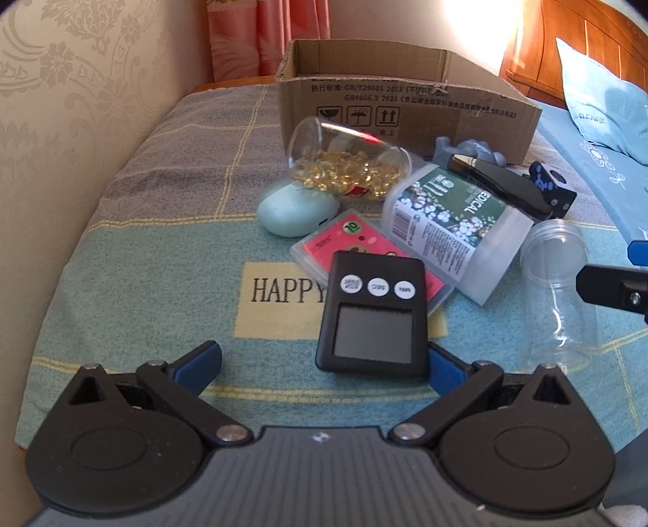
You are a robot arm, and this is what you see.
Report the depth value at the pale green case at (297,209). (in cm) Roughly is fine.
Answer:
19 cm.
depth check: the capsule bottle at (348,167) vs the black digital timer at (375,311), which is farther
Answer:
The capsule bottle.
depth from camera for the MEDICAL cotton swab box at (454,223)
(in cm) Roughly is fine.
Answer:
15 cm.
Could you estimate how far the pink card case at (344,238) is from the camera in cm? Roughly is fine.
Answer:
19 cm.
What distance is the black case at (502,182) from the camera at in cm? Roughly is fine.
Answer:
17 cm.
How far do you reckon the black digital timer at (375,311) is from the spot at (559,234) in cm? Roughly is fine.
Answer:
13 cm.
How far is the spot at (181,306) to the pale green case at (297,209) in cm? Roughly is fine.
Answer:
9 cm.
